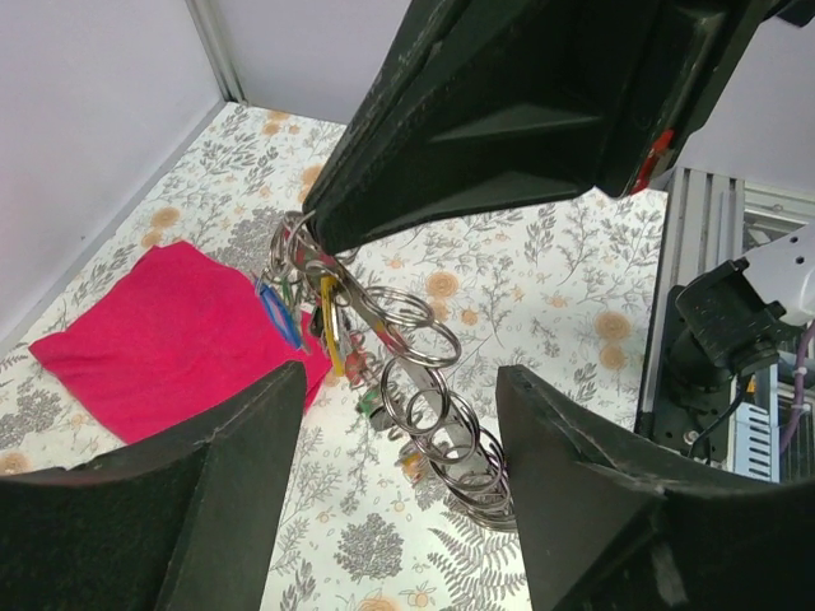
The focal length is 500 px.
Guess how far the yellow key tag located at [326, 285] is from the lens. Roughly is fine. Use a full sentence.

The yellow key tag located at [326, 285] sits about 6 in away.

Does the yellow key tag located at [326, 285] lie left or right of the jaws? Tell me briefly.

Left, no doubt.

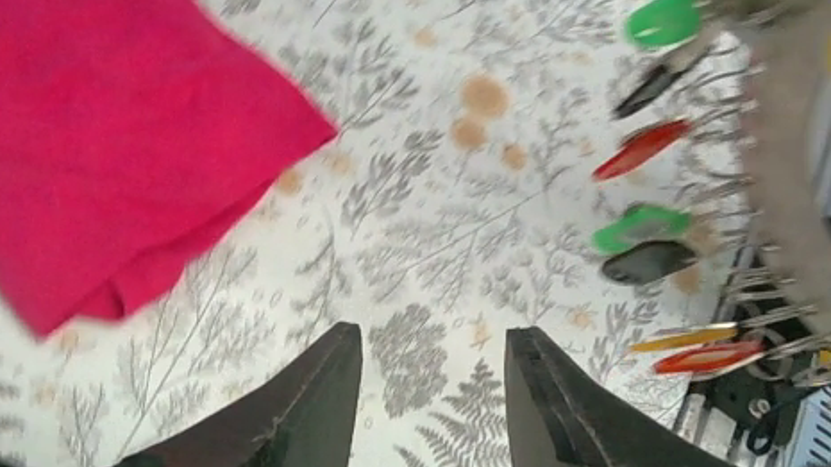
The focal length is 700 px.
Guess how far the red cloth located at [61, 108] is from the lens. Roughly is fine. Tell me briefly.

The red cloth sits about 17 in away.

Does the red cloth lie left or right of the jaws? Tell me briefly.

Left, no doubt.

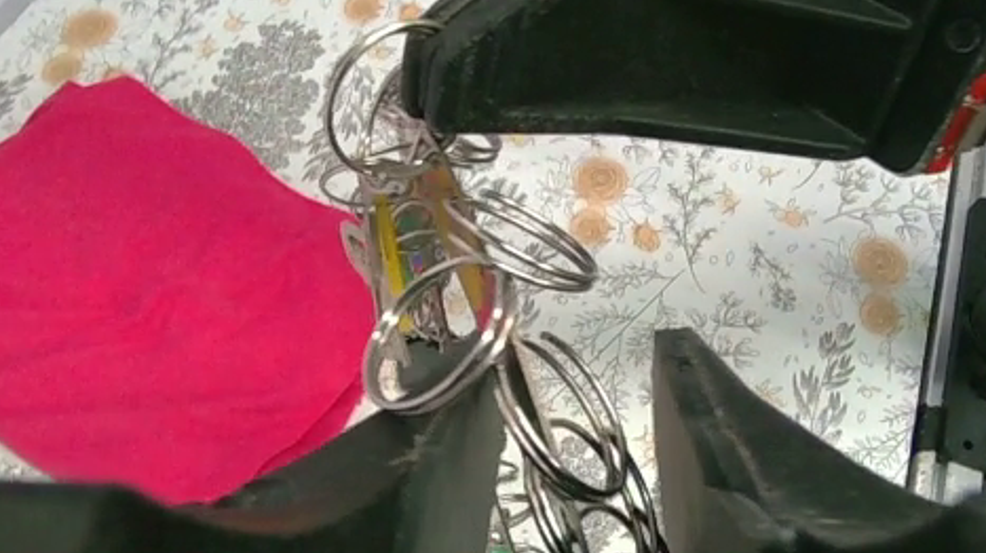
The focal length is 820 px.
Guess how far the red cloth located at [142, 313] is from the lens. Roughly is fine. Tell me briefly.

The red cloth sits about 19 in away.

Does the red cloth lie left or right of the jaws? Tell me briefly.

Left, no doubt.

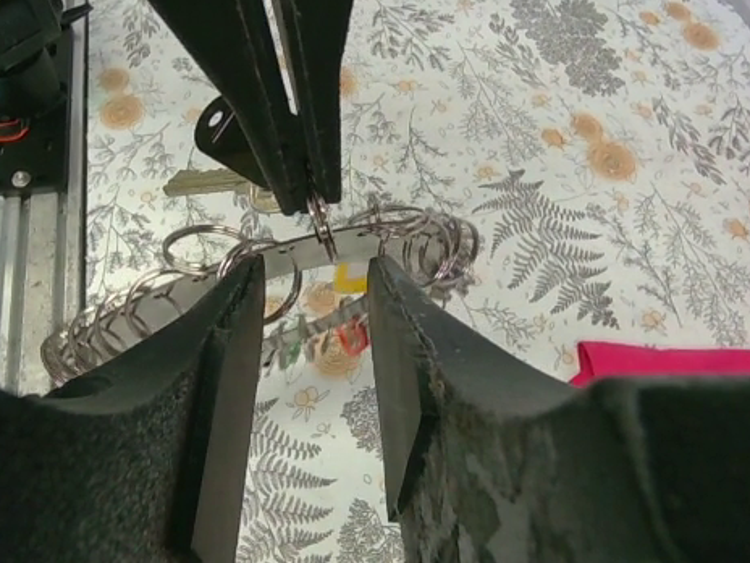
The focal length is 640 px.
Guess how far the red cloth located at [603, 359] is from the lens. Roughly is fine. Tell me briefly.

The red cloth sits about 18 in away.

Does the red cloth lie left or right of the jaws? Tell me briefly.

Right, no doubt.

